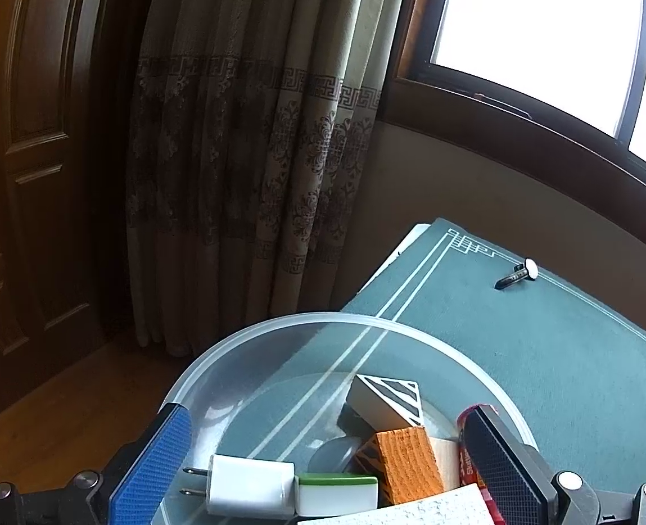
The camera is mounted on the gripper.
how much further is the wristwatch seen at (x=519, y=276) than the striped block seen at (x=390, y=404) from the cam
Tell me briefly. -> Around 230 mm, I think.
What's the range from the camera to the green-topped tile seen at (x=337, y=492)? Tell me briefly. -> Looks like 132 mm.
Is the point at (x=454, y=419) nearer the camera than the orange wooden block seen at (x=409, y=462), or is it the reverse? Tell me briefly. -> The orange wooden block seen at (x=409, y=462) is closest.
Where along the depth axis is the point at (x=428, y=341), counting from the camera? Tell me briefly. -> Approximately 238 mm.
From where this photo was taken, how far away is the white charger seen at (x=249, y=485)? Tell me briefly. -> It's roughly 136 mm from the lens.
